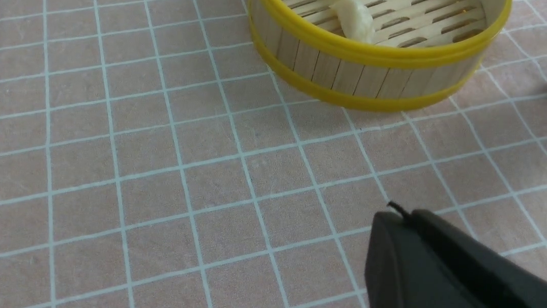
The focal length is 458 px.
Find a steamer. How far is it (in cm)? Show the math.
Pixel: (380, 78)
Edge pixels: (250, 26), (504, 26)
Size in the image = 504 - 250 = 254 px
Real size ≈ 20.4 cm
Depth = focal length · real size / size in the image = 458 · 20.4 / 254 = 36.8 cm
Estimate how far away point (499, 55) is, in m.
0.44
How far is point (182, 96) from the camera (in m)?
0.39
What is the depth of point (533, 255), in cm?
32.4
